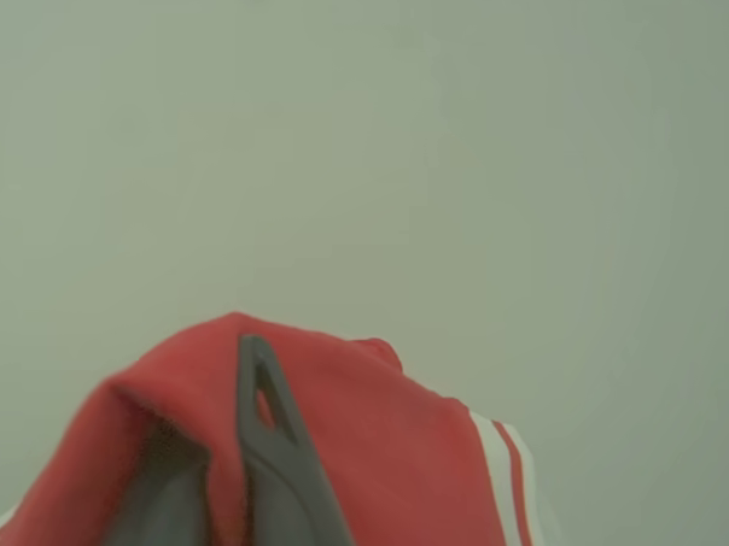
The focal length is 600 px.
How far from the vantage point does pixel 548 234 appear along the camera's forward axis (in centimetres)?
42.7

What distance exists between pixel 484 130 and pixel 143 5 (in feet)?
0.763

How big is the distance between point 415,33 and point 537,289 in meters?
0.185

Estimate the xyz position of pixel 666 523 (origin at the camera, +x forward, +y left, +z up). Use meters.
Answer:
(0.465, -0.221, -0.186)

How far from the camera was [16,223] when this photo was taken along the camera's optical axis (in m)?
0.402

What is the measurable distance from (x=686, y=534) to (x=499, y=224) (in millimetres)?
274

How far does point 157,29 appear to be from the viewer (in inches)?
15.24

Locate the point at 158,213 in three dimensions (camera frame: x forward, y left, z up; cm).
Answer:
(40.8, 14.3, 4.2)

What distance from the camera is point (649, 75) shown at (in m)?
0.416

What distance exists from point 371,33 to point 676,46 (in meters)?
0.186

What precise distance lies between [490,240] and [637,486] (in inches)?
8.45

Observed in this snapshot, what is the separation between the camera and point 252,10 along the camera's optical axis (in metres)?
0.390

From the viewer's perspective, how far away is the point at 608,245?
431mm

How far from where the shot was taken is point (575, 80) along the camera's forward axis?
0.413m

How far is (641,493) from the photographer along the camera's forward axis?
46.1 cm

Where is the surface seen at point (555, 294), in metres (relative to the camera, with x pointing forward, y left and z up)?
(0.434, -0.126, -0.016)

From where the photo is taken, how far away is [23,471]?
432 millimetres

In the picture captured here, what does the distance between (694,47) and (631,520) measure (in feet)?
1.060
